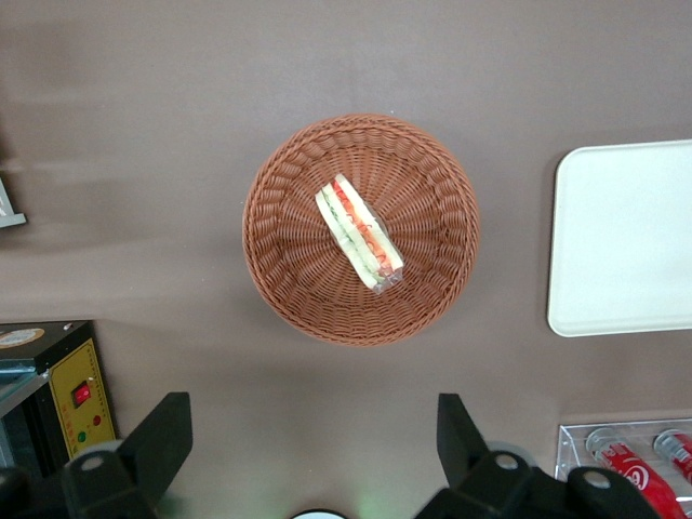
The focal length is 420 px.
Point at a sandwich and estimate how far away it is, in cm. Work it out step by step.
Location: (360, 234)
Edges: (340, 246), (379, 221)
Size in pixels = √((379 − 340)² + (246 − 221)²) = 46 px
Actual size ≈ 5.3 cm
Distance from the camera = focal length × actual size ÷ size in pixels = 420 × 5.3 ÷ 46 = 48.4 cm
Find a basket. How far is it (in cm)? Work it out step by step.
Location: (282, 271)
Edges: (277, 313), (443, 147)
Size in pixels = √((443 − 277)² + (313 − 147)²) = 235 px
Actual size ≈ 29.0 cm
Distance from the camera = focal length × actual size ÷ size in pixels = 420 × 29.0 ÷ 235 = 51.8 cm
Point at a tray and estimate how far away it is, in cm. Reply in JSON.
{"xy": [626, 238], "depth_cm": 57.4}
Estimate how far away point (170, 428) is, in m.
0.13
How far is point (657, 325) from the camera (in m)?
0.61
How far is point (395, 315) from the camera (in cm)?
57.5
